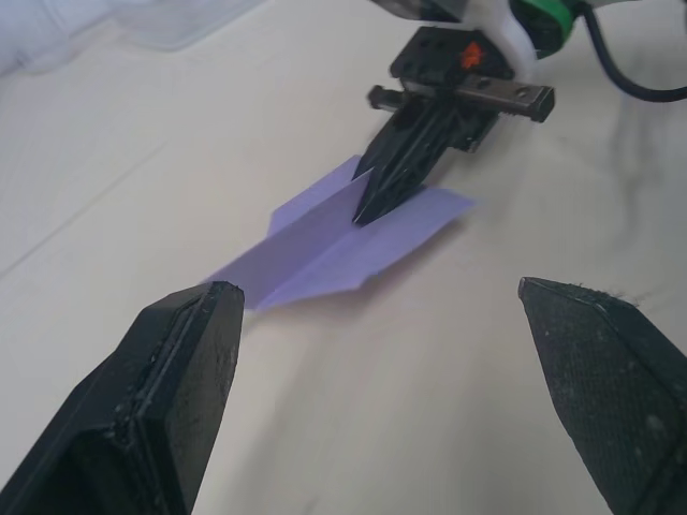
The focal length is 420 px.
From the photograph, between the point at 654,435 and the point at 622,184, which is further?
the point at 622,184

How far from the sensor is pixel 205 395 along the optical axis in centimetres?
7.2

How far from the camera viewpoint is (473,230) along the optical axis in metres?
0.227

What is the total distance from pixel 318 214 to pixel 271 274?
0.038 metres

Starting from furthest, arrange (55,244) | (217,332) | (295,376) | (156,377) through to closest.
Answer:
(55,244) > (295,376) > (217,332) > (156,377)

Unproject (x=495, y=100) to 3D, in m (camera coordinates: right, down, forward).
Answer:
(0.069, -0.071, 0.191)

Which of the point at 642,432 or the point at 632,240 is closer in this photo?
the point at 642,432

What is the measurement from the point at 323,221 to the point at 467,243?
7.6 cm

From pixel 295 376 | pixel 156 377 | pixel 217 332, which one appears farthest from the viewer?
pixel 295 376

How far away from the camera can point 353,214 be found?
0.225 metres

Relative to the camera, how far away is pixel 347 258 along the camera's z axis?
21.6 cm

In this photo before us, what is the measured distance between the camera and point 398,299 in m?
0.207

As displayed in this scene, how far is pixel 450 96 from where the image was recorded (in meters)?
0.208

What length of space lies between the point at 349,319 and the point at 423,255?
5.2cm

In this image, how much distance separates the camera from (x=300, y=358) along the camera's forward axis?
197 millimetres

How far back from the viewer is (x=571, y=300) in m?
0.080

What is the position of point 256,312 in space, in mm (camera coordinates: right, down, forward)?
(-46, 30, 222)

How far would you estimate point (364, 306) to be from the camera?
209mm

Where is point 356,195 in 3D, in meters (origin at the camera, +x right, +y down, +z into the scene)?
(0.007, -0.032, 0.223)

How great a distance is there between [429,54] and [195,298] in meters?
0.187

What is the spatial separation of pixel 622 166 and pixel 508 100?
0.331 feet

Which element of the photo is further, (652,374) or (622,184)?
(622,184)

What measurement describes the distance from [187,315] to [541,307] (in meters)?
0.074
